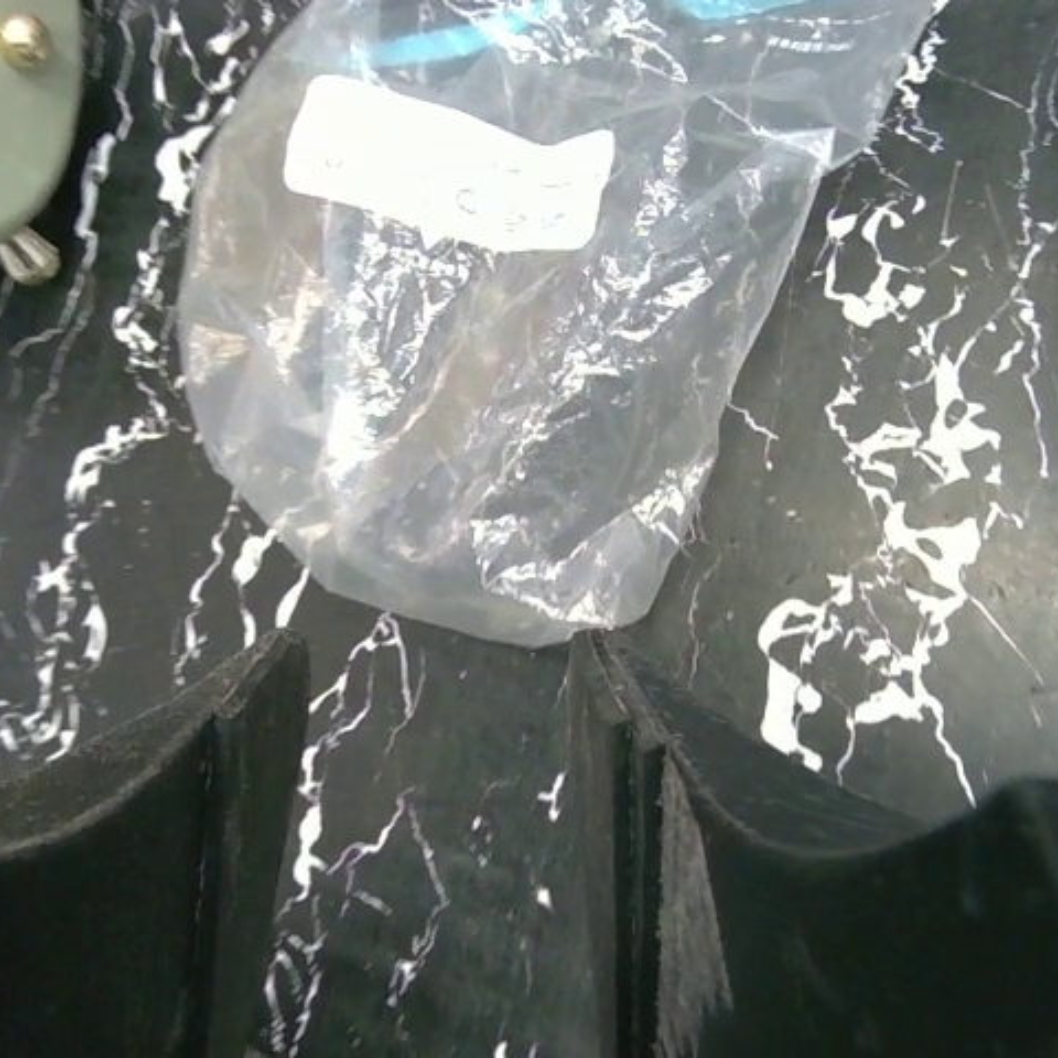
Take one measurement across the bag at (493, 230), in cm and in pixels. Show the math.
Actual span ≈ 20.5 cm
Opposite edges: (234, 109), (748, 349)
Span in the image = sqrt((748 - 234)^2 + (349 - 109)^2) = 567 px
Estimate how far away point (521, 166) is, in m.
0.30
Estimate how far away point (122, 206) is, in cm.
45.5
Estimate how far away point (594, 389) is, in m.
0.30
